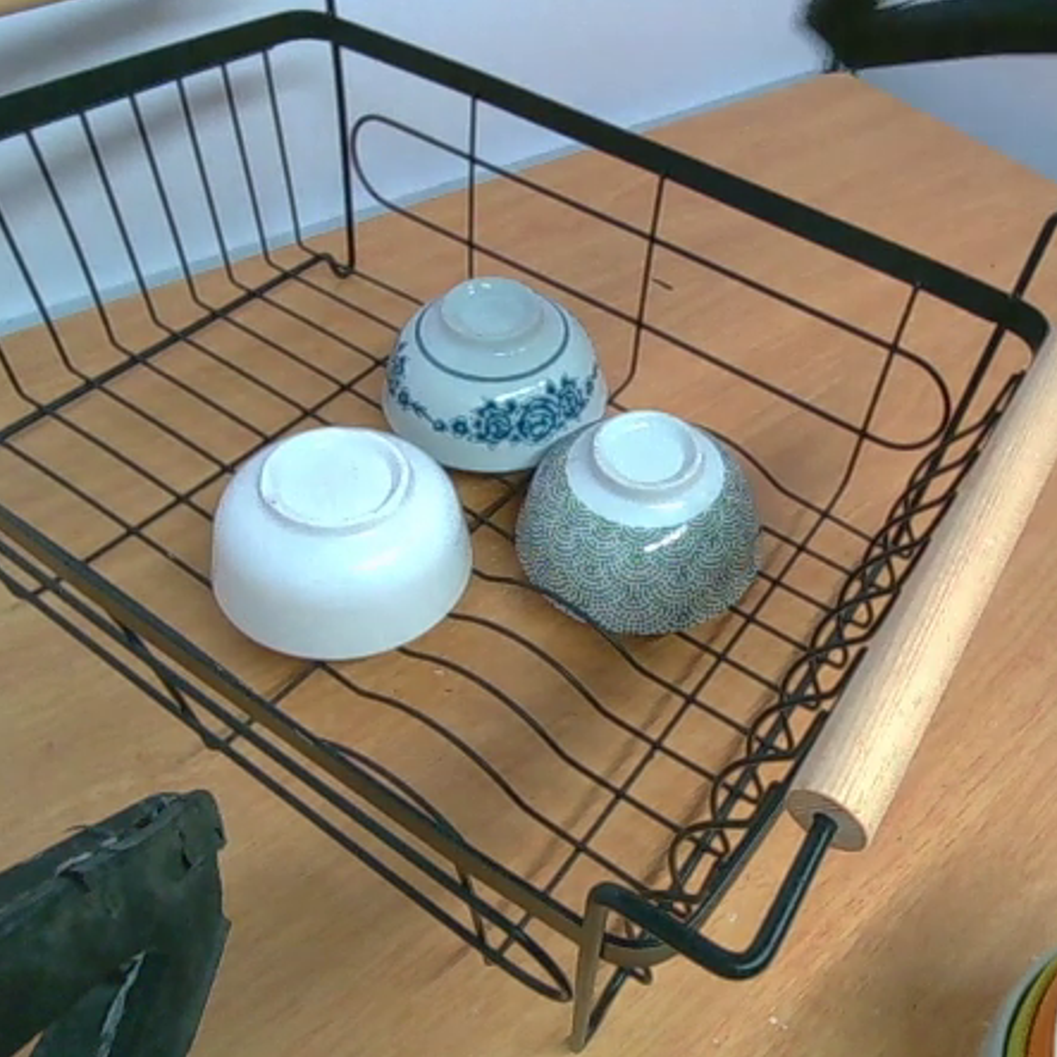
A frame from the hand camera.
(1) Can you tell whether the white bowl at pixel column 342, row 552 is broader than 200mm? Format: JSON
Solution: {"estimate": false}
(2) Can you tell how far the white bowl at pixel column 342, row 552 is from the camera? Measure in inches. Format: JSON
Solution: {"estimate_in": 14.6}
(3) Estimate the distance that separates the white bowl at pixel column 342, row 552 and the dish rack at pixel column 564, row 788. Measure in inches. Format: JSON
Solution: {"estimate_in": 5.1}
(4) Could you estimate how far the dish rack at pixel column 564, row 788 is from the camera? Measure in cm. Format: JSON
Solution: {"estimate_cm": 38.1}
